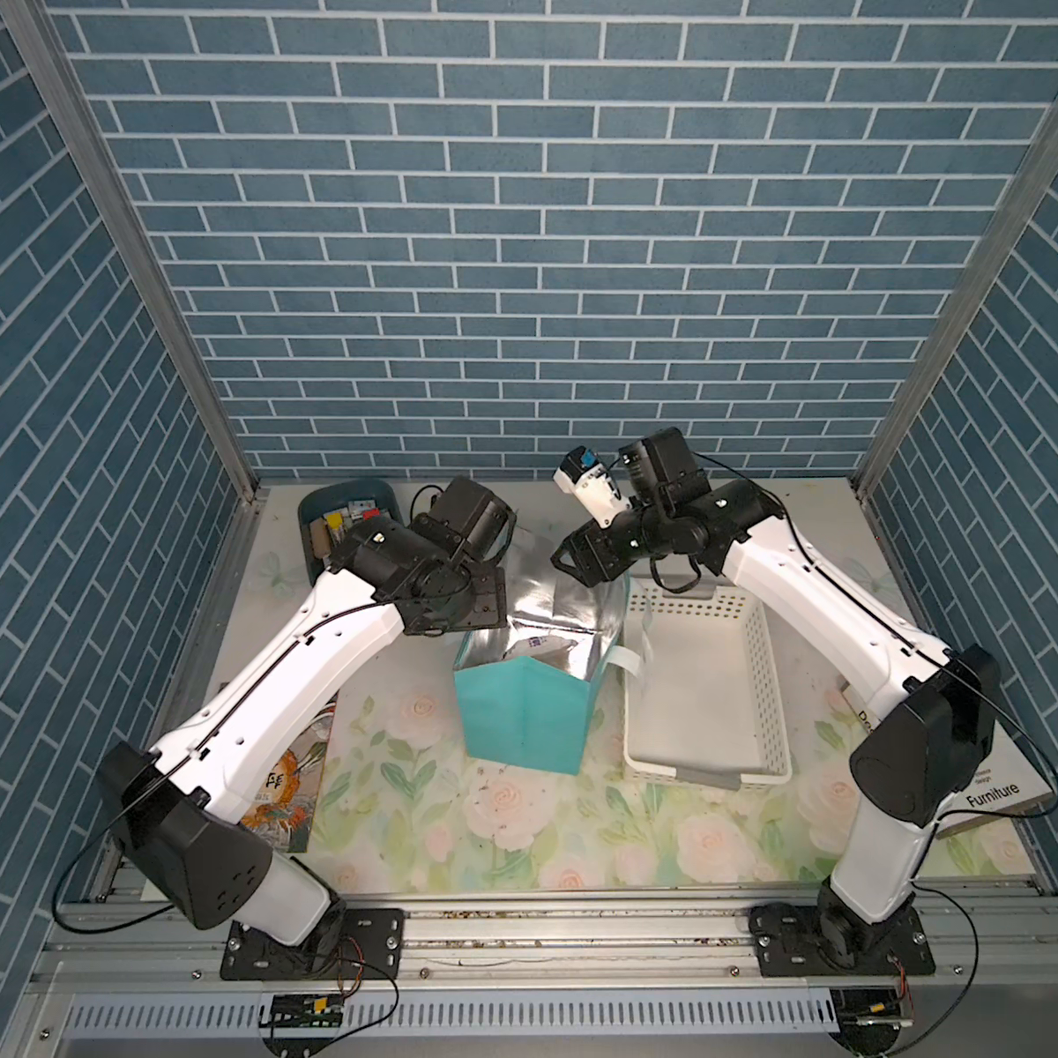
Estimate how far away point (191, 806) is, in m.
0.399
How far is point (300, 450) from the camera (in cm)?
122.4
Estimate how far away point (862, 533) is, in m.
1.183
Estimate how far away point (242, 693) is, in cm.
44.0
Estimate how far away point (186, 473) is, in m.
1.073
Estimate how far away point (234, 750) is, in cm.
42.4
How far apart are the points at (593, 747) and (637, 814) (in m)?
0.103
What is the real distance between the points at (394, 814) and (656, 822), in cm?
34.2
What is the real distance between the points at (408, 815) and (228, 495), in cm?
70.6
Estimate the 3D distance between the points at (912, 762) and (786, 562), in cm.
17.3
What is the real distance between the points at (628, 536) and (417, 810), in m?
0.465
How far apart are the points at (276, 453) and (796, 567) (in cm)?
99.4
